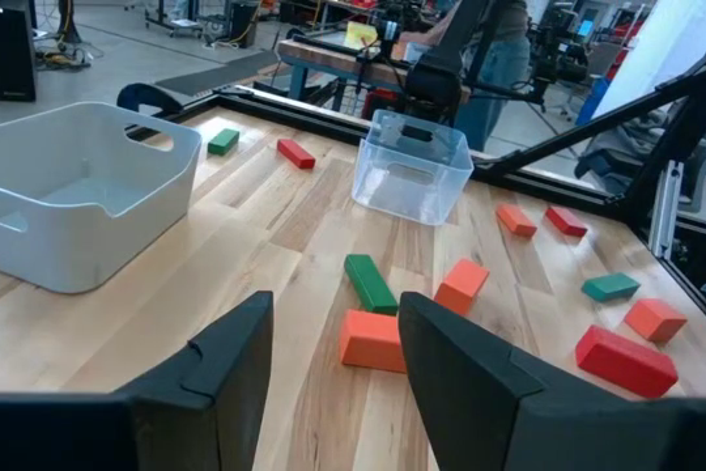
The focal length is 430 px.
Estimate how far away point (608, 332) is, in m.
0.358
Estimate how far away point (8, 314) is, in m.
0.288
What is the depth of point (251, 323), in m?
0.083
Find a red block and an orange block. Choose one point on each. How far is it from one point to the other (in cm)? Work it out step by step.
Red block: at (611, 357), depth ≈ 34.5 cm
Orange block: at (370, 339), depth ≈ 29.9 cm
Offset across the image ≈ 20.8 cm
Depth offset = 34.5 − 29.9 = 4.6 cm
Straight-line distance = √(offset across the image² + depth offset²) = √(20.8² + 4.6²) = 21.3 cm
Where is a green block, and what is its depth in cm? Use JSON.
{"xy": [375, 296], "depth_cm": 36.4}
